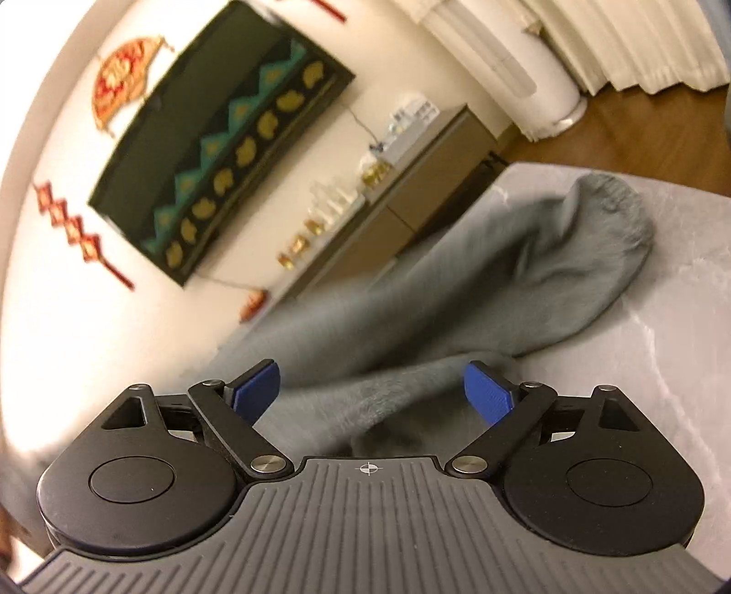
The 3D distance between the long low cabinet at x=403, y=183 and the point at x=147, y=352 comes to 183 centimetres.
The point at x=588, y=73 and the white appliance at x=526, y=78 are 38 centimetres apart.
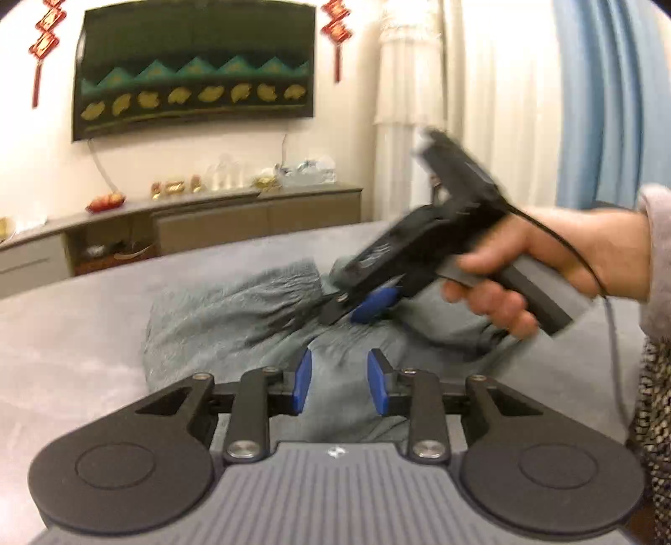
The 3D distance between the cabinet at x=210, y=218 and the point at x=149, y=78 comes to 86 centimetres.
The point at x=149, y=194 and the point at x=538, y=420 are 183 centimetres apart.
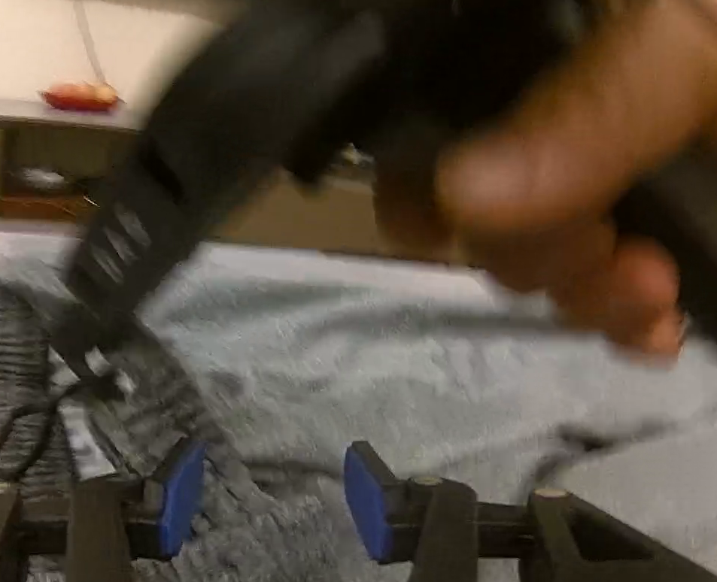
The 3D distance between the point at x=535, y=439 and the point at x=590, y=393 comes to 12 centimetres.
The point at x=449, y=544 and the point at x=10, y=189 are 150 centimetres apart.
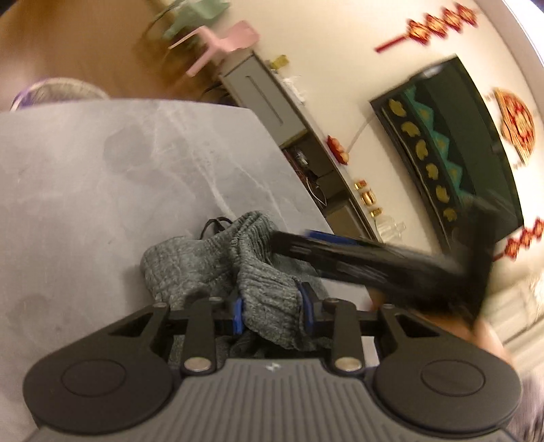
The 3D distance between the grey knit garment at x=204, y=258 and the long grey cabinet at x=269, y=102 comes to 147 centimetres.
The point at x=119, y=43 and the dark screen at x=459, y=153 are 224 centimetres apart.
